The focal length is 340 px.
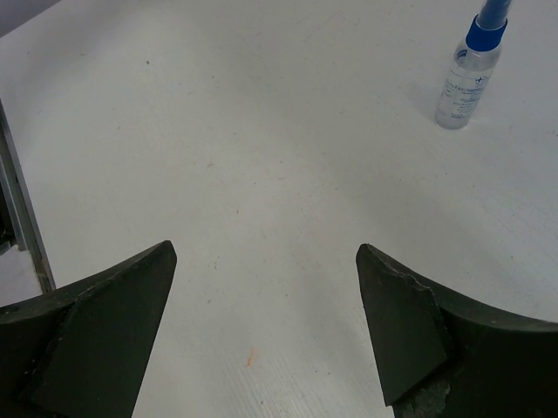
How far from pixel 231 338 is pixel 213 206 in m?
0.129

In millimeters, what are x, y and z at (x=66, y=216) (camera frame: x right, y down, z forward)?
(-241, 3, 383)

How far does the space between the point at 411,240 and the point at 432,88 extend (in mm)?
166

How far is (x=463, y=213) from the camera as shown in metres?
0.294

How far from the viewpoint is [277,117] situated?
0.374 metres

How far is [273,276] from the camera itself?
0.308 m

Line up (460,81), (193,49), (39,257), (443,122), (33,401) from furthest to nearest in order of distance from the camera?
(193,49), (39,257), (443,122), (460,81), (33,401)

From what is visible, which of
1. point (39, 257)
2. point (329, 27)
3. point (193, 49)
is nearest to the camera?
point (39, 257)

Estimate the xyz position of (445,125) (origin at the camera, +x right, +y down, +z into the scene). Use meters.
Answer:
(0.159, -0.085, 0.324)

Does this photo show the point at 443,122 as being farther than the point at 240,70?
No

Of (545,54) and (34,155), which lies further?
(34,155)

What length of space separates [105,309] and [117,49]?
501 mm

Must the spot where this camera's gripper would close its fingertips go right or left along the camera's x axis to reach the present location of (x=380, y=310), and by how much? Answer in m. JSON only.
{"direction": "right", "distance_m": 0.042}

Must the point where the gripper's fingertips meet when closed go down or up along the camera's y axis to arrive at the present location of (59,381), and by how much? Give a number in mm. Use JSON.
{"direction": "down", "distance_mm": 20}

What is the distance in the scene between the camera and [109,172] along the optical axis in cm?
39.5

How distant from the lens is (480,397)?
0.064 metres

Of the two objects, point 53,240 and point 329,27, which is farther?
point 329,27

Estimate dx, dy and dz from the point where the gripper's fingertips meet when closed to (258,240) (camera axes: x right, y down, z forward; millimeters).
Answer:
(-13, 9, 174)

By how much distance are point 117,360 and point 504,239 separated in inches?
11.65

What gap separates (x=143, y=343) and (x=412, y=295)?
89 millimetres

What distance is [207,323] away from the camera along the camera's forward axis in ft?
0.997

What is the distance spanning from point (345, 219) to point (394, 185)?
0.183 feet

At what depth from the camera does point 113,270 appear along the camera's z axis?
0.107 m

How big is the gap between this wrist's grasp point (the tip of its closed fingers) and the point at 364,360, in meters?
0.170

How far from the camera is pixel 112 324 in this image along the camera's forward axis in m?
0.095

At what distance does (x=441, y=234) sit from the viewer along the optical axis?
291 millimetres

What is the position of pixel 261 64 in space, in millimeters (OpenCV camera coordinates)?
(-21, -179, 408)
